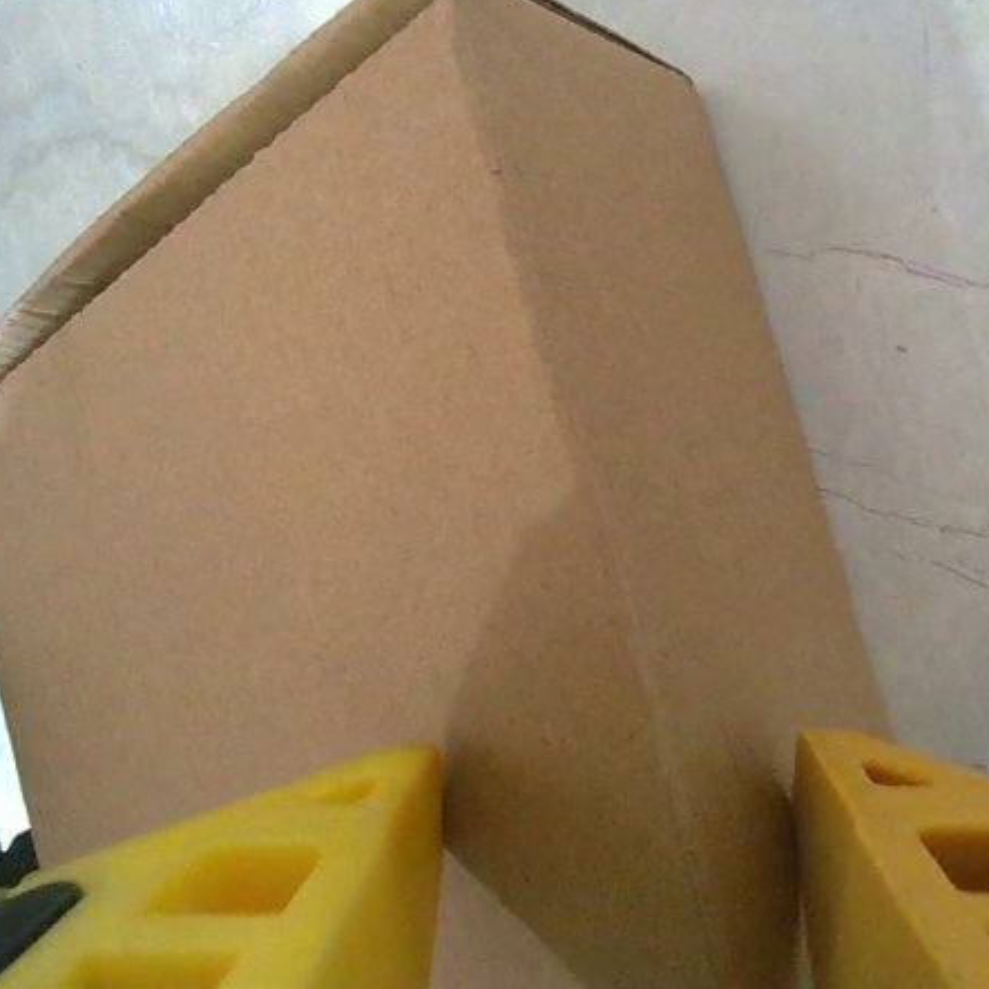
Q: distance camera the box @ x=300, y=478
Tell me briefly.
A: 0.100 m from the camera.
Q: By how much, and which way, is the box @ x=300, y=478 off to the side of the gripper? Tell me briefly.
A: About 0.036 m to the left.
